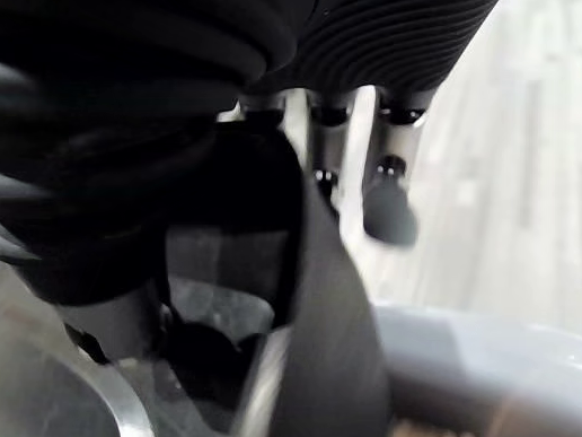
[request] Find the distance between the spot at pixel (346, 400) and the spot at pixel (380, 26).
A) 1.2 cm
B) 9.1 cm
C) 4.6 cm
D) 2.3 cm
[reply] B) 9.1 cm
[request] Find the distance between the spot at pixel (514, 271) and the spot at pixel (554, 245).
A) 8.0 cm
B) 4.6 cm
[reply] A) 8.0 cm
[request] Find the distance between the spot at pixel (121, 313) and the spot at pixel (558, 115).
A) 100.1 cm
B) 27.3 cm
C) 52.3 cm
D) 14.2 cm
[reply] A) 100.1 cm
